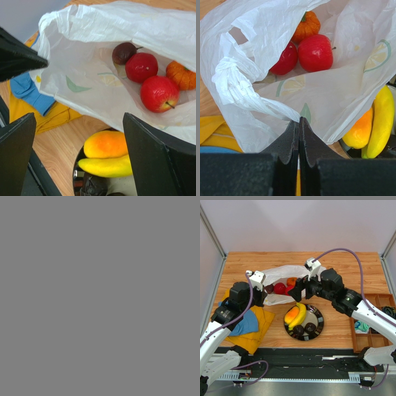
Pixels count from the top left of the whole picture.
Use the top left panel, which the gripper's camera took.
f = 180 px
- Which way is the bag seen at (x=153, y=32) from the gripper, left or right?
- right
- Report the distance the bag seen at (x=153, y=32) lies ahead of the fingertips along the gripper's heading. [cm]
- 14.0 cm
